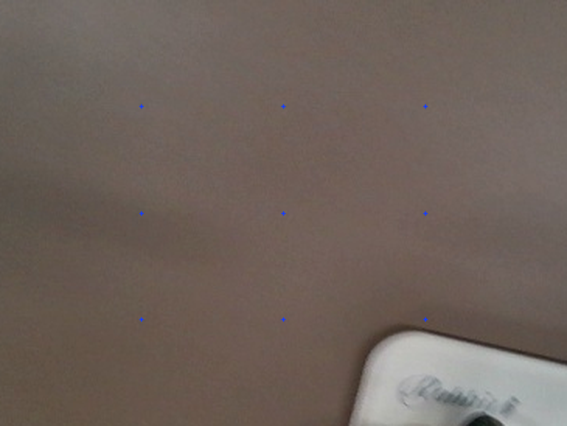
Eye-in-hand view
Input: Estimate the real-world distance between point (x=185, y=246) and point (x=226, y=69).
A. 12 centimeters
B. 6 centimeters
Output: A
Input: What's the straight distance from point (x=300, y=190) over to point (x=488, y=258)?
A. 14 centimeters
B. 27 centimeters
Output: A
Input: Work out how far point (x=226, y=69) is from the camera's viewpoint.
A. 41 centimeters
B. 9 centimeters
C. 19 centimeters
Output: A
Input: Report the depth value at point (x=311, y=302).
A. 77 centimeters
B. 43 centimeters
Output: B
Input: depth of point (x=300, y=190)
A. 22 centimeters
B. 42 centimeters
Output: B
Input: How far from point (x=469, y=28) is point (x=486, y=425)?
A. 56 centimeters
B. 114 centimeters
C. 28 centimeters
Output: C
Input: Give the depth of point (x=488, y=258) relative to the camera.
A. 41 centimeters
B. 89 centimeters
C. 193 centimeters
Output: A
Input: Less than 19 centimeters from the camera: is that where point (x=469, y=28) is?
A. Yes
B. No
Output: B
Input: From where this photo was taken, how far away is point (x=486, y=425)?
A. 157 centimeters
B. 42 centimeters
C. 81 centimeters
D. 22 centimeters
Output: B
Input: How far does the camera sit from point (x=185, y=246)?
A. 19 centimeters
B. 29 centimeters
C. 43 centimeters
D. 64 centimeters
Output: C
